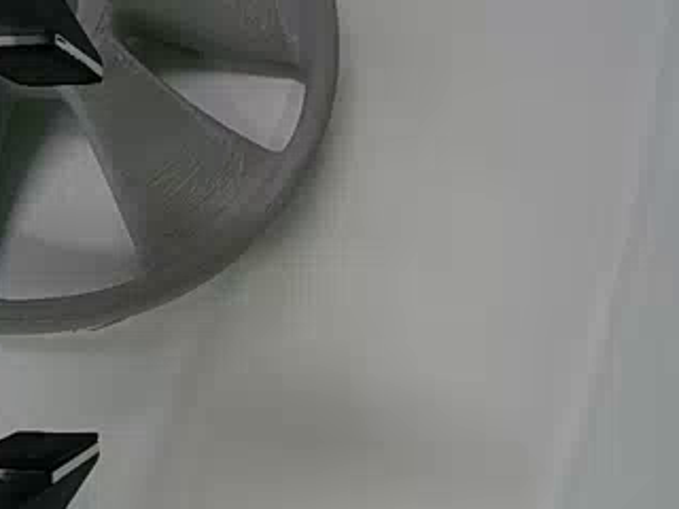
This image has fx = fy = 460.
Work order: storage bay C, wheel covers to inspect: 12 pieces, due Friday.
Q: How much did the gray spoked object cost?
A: Can't tell from the photo.
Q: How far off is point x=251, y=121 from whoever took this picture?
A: approximately 26.9 cm
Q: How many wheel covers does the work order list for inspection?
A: 12 pieces
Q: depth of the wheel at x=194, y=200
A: approximately 23.9 cm
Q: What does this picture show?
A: A gray, round, spoked object like a wheel or hubcap lies on a pale surface, with two black gripper fingers at the left edge.
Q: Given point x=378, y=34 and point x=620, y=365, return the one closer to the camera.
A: point x=378, y=34
